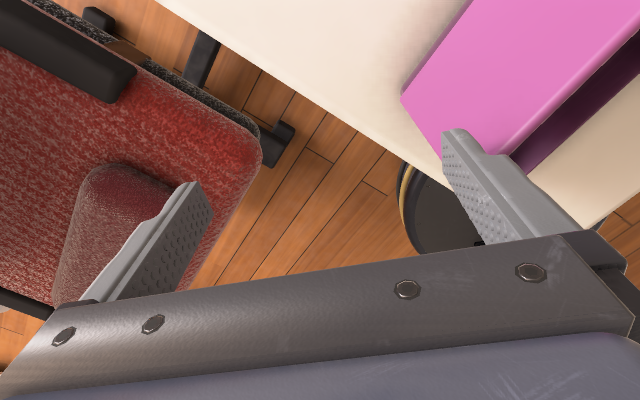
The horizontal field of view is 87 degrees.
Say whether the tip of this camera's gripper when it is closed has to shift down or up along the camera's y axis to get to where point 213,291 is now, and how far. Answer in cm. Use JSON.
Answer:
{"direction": "down", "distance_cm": 3.1}

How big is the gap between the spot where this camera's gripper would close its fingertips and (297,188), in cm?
110.7

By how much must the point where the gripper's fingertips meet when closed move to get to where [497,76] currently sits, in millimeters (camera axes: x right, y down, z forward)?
(90, -51, 14)

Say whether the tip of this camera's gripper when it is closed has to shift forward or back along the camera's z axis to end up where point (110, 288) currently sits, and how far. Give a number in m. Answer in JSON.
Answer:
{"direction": "back", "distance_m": 0.054}

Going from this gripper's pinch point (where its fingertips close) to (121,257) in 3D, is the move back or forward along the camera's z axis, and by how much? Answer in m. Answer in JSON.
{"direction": "back", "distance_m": 0.040}

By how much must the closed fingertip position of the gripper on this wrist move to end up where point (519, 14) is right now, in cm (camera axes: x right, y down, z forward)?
(10.5, -8.6, 2.0)

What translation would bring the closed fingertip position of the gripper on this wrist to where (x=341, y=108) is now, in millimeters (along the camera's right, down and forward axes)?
(21, -73, 153)

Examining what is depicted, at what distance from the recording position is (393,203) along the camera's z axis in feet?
4.18

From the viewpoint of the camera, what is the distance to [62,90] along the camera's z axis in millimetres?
465

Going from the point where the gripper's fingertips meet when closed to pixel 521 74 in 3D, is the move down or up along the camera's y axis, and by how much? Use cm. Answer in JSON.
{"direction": "up", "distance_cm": 4.7}

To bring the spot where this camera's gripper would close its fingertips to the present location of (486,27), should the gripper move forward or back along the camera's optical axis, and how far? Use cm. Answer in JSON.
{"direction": "forward", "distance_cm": 4.2}

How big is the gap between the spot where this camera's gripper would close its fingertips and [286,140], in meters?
0.97

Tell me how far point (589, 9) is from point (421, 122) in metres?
0.10

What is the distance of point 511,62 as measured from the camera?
6.49 inches

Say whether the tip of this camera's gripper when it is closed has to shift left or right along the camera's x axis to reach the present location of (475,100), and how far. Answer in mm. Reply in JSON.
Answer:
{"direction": "right", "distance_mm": 83}

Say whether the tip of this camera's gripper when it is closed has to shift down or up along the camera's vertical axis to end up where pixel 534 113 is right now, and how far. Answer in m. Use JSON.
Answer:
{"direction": "up", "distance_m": 0.025}

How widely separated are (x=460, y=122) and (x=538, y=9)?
0.06 meters

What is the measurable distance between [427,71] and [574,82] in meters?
0.12

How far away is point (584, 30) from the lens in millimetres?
135

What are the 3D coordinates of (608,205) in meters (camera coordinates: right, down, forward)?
(0.297, 0.006, 0.347)
